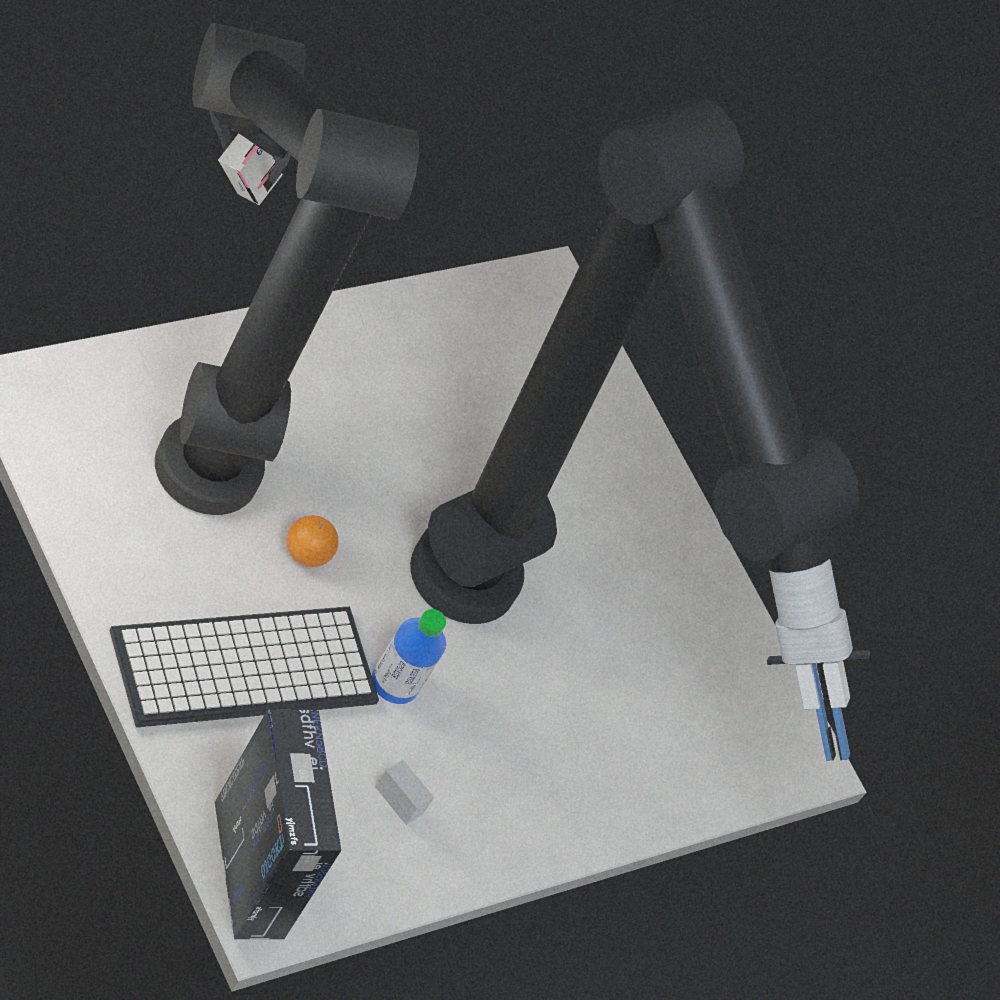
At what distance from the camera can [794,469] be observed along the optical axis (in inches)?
146.18

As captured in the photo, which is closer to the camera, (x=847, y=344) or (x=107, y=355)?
(x=107, y=355)

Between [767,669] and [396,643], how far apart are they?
1.763ft

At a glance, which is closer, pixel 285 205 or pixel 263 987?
pixel 263 987

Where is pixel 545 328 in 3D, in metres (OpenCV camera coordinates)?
(0.059, -0.222, 4.578)

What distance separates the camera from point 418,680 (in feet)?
13.563

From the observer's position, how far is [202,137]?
224.84 inches

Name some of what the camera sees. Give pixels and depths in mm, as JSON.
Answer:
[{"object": "keyboard", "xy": [242, 665], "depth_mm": 4108}, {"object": "block", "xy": [404, 792], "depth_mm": 4059}]

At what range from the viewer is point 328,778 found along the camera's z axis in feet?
12.548

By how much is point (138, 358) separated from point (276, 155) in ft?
1.007

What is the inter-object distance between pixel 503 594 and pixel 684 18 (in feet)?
7.298

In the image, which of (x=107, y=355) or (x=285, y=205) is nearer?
(x=107, y=355)

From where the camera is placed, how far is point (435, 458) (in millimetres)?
4397

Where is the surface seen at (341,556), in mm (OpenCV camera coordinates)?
(-191, 68, 4264)

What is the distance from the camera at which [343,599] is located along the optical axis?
166.55 inches

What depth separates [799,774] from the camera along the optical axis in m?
4.318

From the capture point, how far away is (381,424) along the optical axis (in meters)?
4.398

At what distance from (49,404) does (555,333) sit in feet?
2.233
